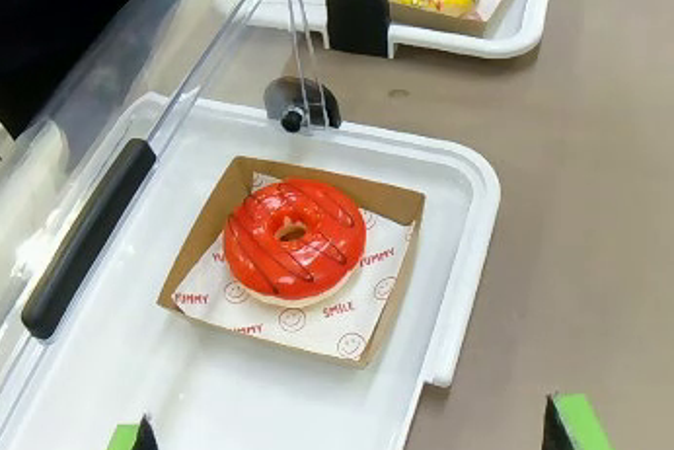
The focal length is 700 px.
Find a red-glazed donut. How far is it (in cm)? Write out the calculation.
Pixel: (293, 238)
Edge pixels: (247, 288), (342, 193)
Apparent size = √((342 - 247)² + (288 - 193)²) = 134 px
True size ≈ 9.0 cm
Depth = focal length × true size / apparent size = 700 × 9.0 / 134 = 47.0 cm
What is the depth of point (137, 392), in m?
0.429
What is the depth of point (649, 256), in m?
0.463
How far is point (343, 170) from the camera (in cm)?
50.8
